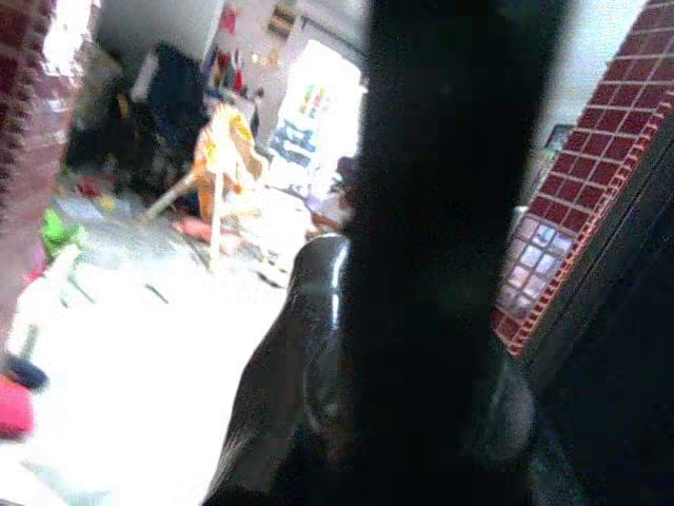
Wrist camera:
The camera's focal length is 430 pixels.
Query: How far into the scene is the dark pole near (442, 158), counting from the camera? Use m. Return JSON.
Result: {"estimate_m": 0.059}
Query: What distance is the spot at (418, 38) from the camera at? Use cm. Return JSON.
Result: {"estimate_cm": 5.6}
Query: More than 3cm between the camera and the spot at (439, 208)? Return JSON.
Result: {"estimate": true}
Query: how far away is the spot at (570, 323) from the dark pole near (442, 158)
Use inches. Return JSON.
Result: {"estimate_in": 34.7}
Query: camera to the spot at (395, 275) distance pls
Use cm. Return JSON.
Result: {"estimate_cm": 6.2}
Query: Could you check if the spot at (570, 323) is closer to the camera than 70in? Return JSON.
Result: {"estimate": true}
